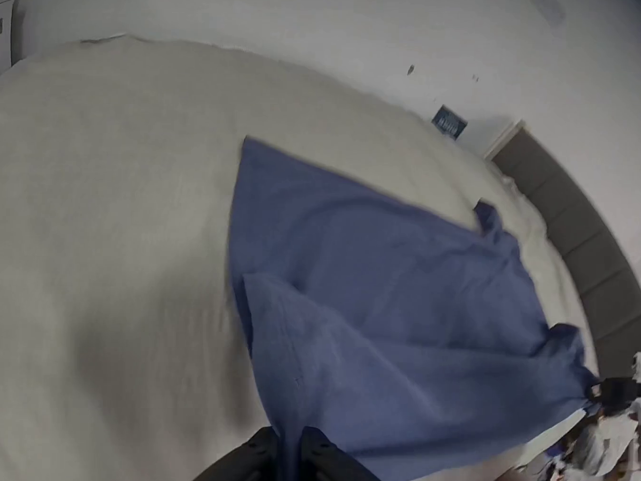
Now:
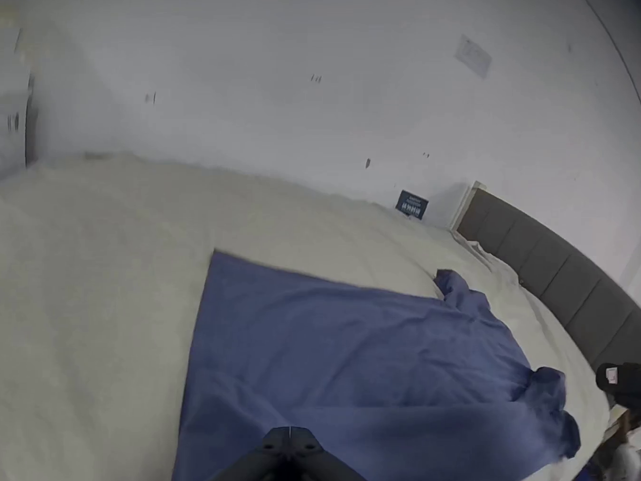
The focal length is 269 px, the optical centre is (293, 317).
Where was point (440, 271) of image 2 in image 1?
[481, 203]
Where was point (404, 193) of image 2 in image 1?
[444, 109]
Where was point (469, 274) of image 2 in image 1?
[502, 213]
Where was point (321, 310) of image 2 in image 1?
[369, 223]
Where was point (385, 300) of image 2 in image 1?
[431, 223]
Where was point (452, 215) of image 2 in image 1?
[488, 144]
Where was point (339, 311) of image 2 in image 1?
[388, 227]
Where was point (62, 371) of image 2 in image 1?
[58, 298]
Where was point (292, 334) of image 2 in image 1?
[339, 249]
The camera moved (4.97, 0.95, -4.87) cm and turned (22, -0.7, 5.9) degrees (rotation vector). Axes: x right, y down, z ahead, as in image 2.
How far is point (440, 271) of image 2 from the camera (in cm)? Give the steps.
In image 1: (481, 203)
Lens distortion: too large to triangulate
Depth by eye ≈ 57.8 cm
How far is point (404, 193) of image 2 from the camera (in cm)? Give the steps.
In image 1: (444, 109)
Lens distortion: too large to triangulate
Depth by eye ≈ 116.4 cm
